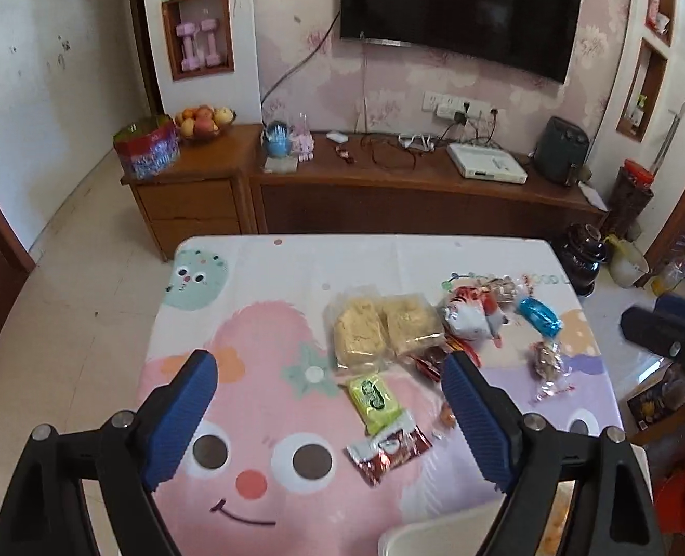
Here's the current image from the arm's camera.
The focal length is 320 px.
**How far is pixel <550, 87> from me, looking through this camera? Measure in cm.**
111.6 centimeters.

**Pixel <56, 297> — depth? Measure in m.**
1.122 meters.

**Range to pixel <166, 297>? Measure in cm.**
41.0 centimeters.

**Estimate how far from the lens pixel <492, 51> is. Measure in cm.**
99.2 centimeters.

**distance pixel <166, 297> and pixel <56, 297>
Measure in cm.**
137.3 centimeters.

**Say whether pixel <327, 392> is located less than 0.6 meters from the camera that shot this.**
Yep.

